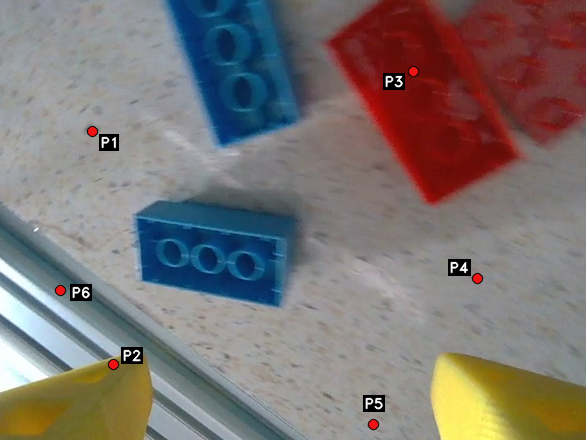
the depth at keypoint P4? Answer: Around 172 mm.
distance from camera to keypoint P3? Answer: Around 130 mm.
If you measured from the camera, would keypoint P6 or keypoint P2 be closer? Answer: Keypoint P2.
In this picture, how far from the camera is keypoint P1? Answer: Around 189 mm.
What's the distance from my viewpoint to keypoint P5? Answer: Around 211 mm.
